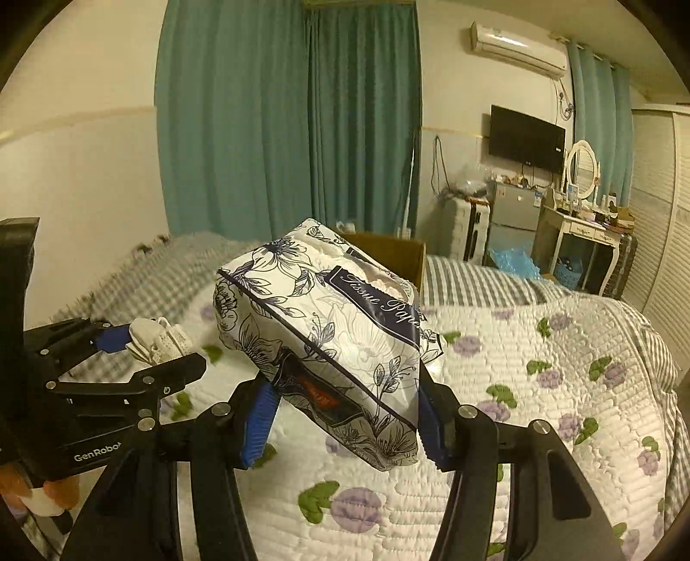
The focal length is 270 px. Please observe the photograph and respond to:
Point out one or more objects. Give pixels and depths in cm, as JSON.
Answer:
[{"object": "tv", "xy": [526, 138], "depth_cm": 147.0}, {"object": "box", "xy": [401, 256], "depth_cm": 42.0}, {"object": "tissue pack", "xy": [328, 328], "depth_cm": 9.2}]

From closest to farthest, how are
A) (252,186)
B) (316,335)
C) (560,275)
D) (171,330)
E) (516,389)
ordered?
(316,335)
(171,330)
(516,389)
(252,186)
(560,275)

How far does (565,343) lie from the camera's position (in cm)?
30.7

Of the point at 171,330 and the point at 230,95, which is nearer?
the point at 171,330

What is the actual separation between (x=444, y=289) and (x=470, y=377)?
0.204 m

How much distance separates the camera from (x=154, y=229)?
2.305 feet

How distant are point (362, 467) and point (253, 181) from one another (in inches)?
57.38

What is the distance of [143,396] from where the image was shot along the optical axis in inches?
3.75

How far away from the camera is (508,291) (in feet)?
1.545

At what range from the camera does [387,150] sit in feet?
6.433

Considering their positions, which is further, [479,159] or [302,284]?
[479,159]

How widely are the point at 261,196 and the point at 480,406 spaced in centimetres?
151.4

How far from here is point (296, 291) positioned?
0.313 ft

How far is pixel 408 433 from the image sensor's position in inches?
3.56

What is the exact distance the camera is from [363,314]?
10.3cm

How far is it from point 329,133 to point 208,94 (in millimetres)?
1303

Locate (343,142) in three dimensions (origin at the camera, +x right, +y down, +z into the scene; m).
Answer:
(-0.003, -1.221, 1.982)

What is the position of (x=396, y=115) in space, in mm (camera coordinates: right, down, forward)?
(428, -1402, 1782)
